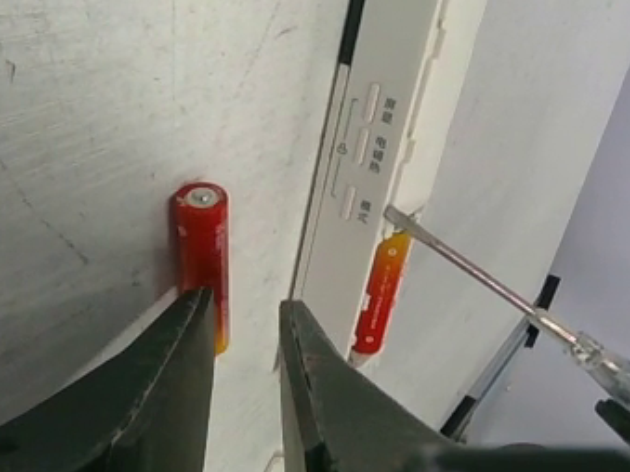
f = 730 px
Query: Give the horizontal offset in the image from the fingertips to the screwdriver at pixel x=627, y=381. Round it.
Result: 10cm to the right, approximately.
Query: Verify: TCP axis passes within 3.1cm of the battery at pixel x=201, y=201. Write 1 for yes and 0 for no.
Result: 1
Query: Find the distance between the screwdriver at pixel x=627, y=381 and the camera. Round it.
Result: Looks like 20cm.
